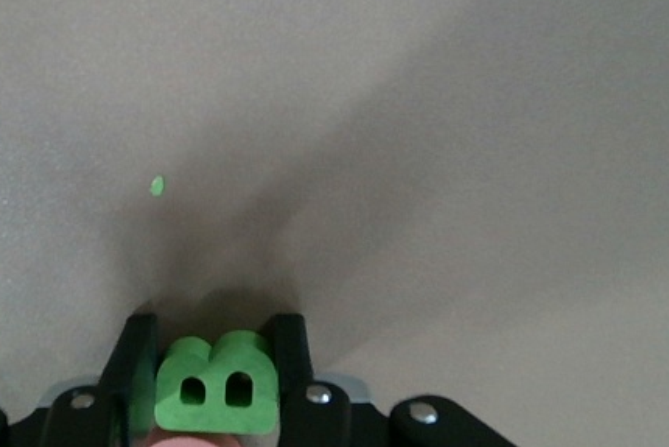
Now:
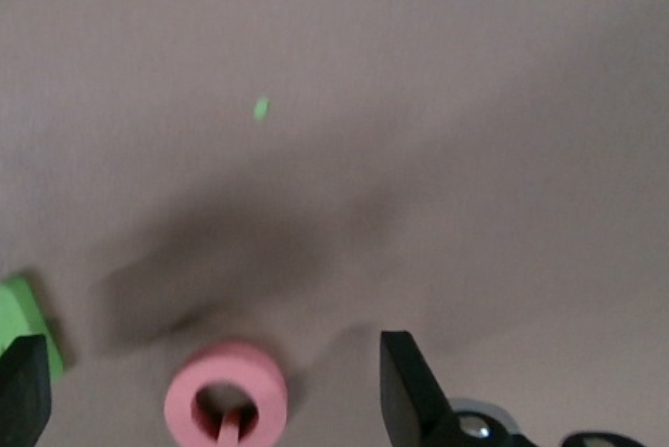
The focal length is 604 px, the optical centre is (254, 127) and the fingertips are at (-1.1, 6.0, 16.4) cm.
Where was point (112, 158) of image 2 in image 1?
[19, 263]
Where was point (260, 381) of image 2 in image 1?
out of view
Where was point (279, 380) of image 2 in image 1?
out of view
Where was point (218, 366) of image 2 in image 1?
out of view
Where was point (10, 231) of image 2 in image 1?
out of view
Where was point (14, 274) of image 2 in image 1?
out of view
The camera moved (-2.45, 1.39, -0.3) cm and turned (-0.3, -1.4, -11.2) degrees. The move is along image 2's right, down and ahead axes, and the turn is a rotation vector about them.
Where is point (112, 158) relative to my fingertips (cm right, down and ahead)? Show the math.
Match in image 1: (19, 263)
Lens distortion: small
Corrected for the turn = (19, 263) rotated by (0.3, 1.4, 11.2) degrees = (15, 212)
Disparity in x = 15 - 112 = -97 px
Pixels from centre = 15 - 254 = -239 px
Depth = (focal length * move right - pixels from centre * move ahead) / disparity = (604 * (-2.45) - (-239) * (-0.3)) / (-97) = (-1479.8 - 71.7) / (-97) = -1551.5 / (-97) = 16.0 cm
Right of the camera = (x - centre x) * depth / focal length = (112 - 254) * 16.0 / 604 = -3.8 cm
Down from the camera = (y - centre y) * depth / focal length = (158 - 127) * 16.0 / 604 = 0.8 cm
Offset = (right, down, depth) - fingertips = (-3.8, 0.8, 16.0) - (-1.1, 6.0, 16.4) = (-2.7, -5.2, -0.4) cm
Between the fingers? no
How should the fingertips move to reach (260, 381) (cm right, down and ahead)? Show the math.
Match in image 1: out of view, so can't triangulate
Depth ~ 15.7 cm
Right of the camera = (x - centre x) * depth / focal length = (260 - 254) * 15.7 / 604 = 0.2 cm
Down from the camera = (y - centre y) * depth / focal length = (381 - 127) * 15.7 / 604 = 6.6 cm
Offset = (right, down, depth) - fingertips = (0.2, 6.6, 15.7) - (-1.1, 6.0, 16.4) = (1.3, 0.6, -0.7) cm
Between the fingers? yes
